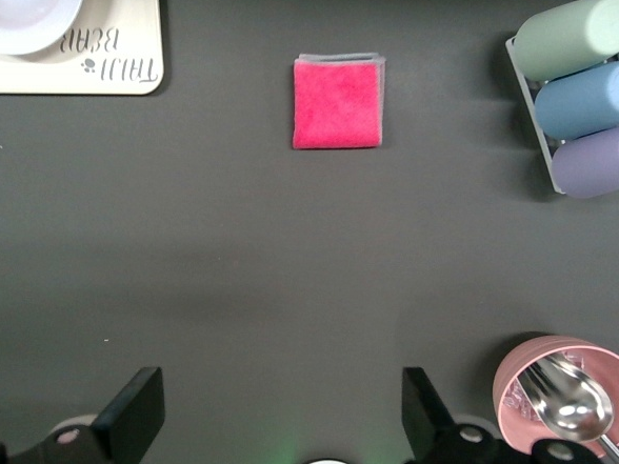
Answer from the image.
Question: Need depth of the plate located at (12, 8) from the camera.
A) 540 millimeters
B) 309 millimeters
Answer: A

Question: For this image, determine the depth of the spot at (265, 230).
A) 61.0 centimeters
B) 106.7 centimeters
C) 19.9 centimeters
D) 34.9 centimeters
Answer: A

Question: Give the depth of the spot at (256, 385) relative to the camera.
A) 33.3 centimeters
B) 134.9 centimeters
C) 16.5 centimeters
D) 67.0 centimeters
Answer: D

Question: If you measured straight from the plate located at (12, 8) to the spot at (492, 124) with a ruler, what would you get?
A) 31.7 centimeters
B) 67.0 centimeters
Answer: B

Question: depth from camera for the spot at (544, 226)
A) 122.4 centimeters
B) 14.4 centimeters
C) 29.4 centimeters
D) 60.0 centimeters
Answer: D

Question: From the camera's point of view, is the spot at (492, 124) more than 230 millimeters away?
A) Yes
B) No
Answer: A

